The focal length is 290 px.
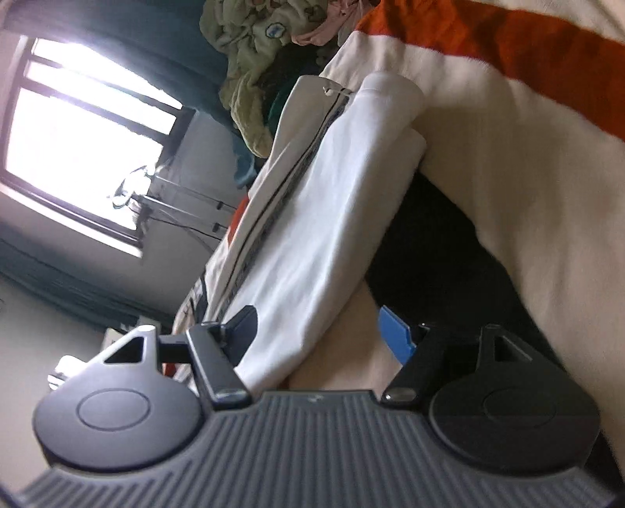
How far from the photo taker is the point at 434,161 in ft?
0.68

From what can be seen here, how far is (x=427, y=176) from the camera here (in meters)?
0.21

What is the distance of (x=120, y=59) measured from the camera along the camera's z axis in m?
1.09

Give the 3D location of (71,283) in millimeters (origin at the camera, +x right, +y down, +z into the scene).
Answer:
(-1928, 295, 1647)

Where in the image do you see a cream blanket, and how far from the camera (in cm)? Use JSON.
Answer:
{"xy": [508, 176], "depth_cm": 14.9}

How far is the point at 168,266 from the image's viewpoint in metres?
1.92

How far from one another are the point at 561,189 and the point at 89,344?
2725 mm

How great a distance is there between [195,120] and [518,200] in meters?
1.76

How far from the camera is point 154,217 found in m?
1.75

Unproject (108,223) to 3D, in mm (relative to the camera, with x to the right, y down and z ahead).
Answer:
(-1577, -166, 1771)

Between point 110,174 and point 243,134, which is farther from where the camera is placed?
point 110,174

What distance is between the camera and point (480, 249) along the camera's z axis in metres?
0.15

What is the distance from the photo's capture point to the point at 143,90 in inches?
55.68

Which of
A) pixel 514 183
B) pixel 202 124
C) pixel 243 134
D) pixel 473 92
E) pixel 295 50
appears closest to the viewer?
pixel 514 183

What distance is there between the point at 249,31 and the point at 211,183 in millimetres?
946

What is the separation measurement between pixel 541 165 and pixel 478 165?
4.7 cm

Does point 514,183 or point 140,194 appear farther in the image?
point 140,194

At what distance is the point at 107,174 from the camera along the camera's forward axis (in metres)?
1.63
